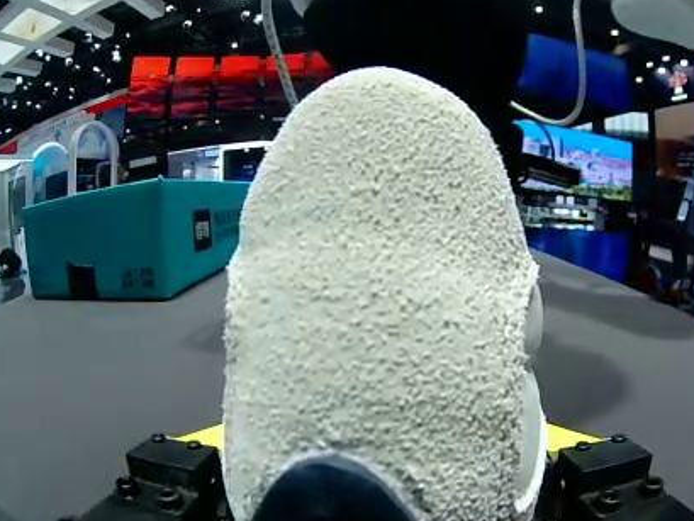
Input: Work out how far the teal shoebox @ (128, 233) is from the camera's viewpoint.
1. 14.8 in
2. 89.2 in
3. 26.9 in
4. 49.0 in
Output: 1
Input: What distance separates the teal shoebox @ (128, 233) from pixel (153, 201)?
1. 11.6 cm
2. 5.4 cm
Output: 2
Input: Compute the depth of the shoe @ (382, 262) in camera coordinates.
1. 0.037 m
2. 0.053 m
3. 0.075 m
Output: 2
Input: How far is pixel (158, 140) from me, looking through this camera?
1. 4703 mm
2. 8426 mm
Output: 1
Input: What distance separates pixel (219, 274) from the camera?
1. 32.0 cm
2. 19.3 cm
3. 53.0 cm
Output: 3
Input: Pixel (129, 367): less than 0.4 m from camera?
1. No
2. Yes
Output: 2
